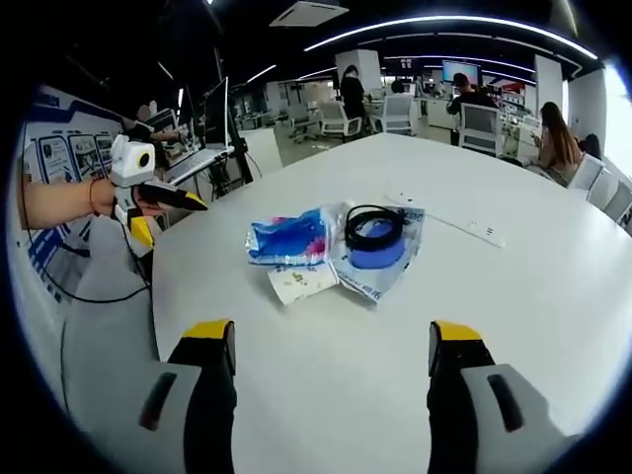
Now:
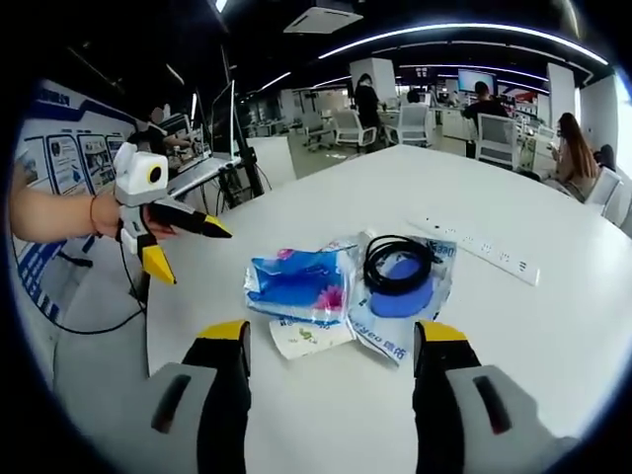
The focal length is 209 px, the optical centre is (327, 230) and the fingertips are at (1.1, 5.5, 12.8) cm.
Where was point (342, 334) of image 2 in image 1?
[327, 276]
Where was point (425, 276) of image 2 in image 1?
[397, 236]
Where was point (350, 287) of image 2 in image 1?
[332, 236]
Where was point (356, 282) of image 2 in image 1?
[338, 239]
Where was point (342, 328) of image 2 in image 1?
[326, 269]
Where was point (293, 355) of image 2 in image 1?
[288, 299]
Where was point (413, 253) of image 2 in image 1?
[387, 219]
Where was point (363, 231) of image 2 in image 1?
[344, 202]
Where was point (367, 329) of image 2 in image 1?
[349, 276]
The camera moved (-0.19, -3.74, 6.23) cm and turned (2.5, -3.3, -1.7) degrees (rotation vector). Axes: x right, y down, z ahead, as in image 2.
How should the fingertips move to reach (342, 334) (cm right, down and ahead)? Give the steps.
Same point in image 1: (327, 276)
Lens distortion: too large to triangulate
Estimated depth ~ 20.0 cm
Right of the camera ~ 1.6 cm
Down from the camera ~ 10.9 cm
From the fingertips = (right, down, depth) - fingertips = (1.6, 10.9, 20.0) - (1.1, 5.5, 12.8) = (0.5, 5.4, 7.2) cm
Between the fingers? no
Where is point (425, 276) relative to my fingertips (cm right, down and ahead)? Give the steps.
Same point in image 1: (397, 236)
Lens distortion: too large to triangulate
Estimated depth ~ 26.5 cm
Right of the camera ~ 13.7 cm
Down from the camera ~ 6.4 cm
From the fingertips = (right, down, depth) - fingertips = (13.7, 6.4, 26.5) - (1.1, 5.5, 12.8) = (12.6, 0.9, 13.7) cm
Between the fingers? no
